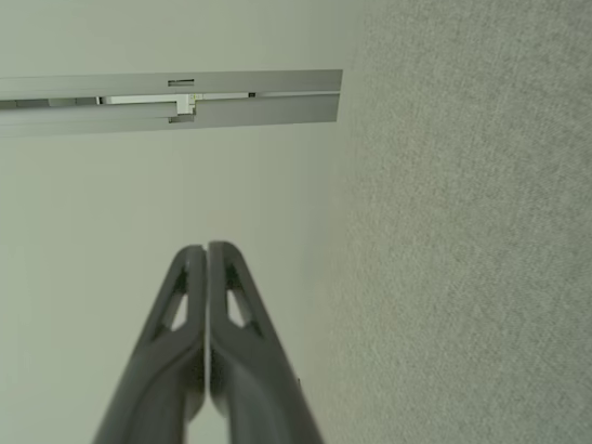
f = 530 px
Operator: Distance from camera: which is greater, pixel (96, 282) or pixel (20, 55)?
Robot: pixel (96, 282)
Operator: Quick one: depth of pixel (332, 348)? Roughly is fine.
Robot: 45 centimeters
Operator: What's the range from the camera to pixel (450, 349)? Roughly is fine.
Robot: 26 centimeters
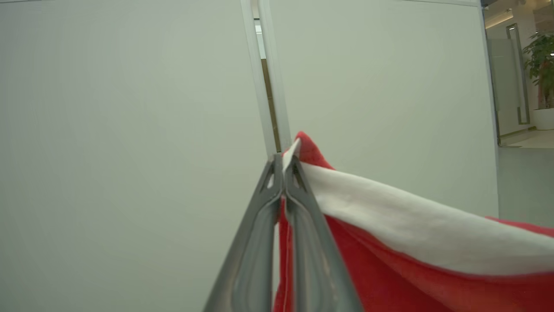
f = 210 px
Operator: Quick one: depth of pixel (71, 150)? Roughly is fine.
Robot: 49 centimeters
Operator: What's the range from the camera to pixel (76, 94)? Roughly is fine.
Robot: 49 centimeters
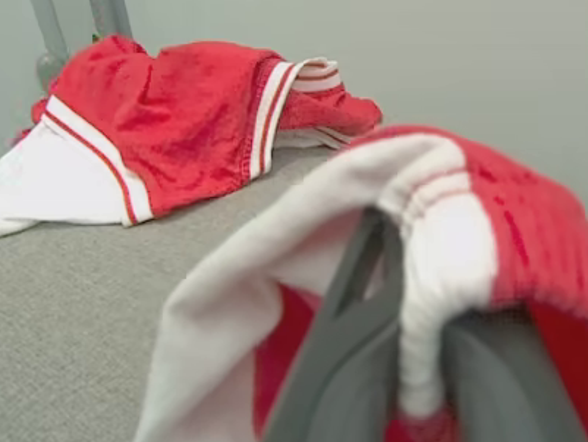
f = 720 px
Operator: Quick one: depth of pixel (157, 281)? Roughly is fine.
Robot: 39 centimeters
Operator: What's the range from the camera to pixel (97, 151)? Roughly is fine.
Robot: 49 centimeters
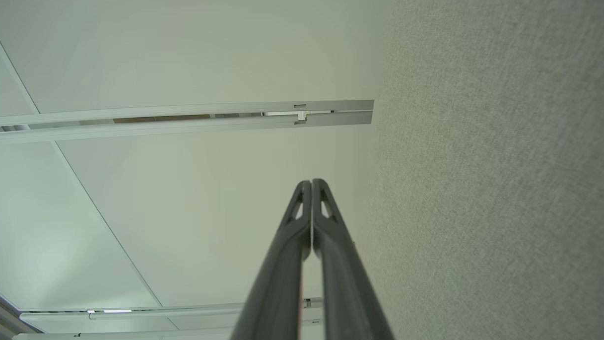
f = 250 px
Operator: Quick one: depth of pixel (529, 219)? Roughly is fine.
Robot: 13 centimeters
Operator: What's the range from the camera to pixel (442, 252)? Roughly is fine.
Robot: 22 centimeters
